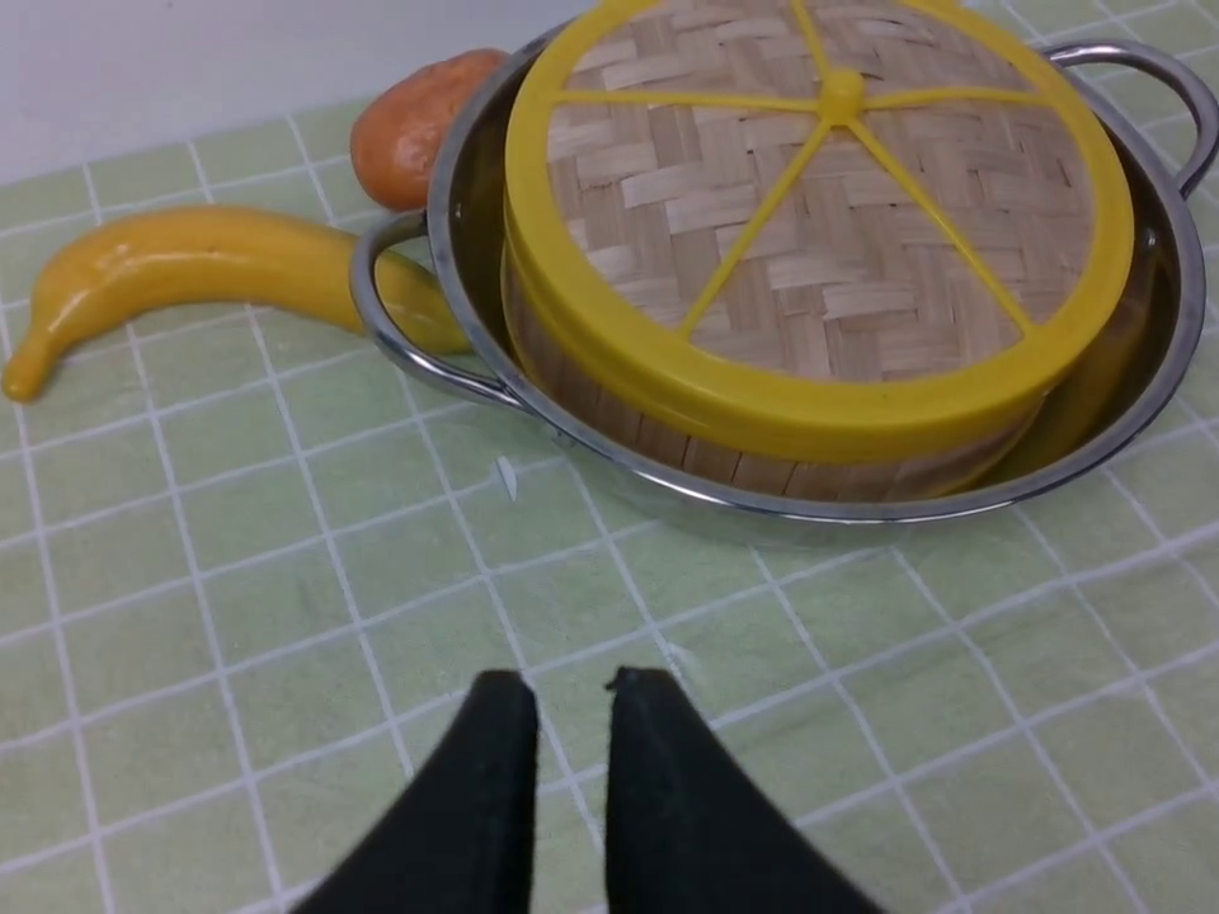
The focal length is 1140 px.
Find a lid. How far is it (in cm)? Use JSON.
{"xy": [820, 213], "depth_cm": 36.8}
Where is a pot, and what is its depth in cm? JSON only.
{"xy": [1091, 420], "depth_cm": 36.8}
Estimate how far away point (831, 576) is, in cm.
40.0
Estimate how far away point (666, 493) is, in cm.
35.3
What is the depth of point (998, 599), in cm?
39.6
